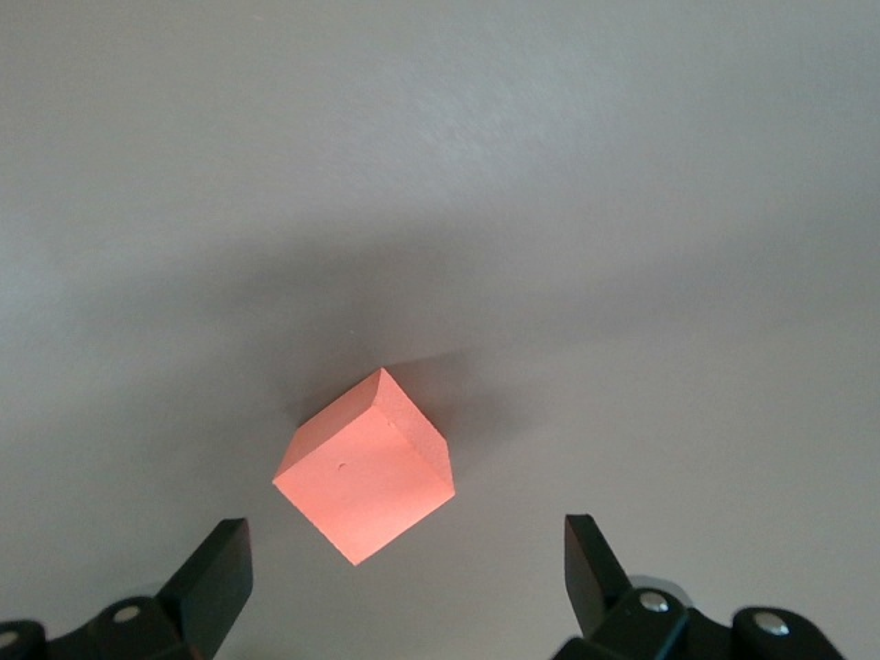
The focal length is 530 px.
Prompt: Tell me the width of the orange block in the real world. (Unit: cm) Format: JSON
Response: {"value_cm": 8.0}

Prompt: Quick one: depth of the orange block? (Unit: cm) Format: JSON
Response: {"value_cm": 24.9}

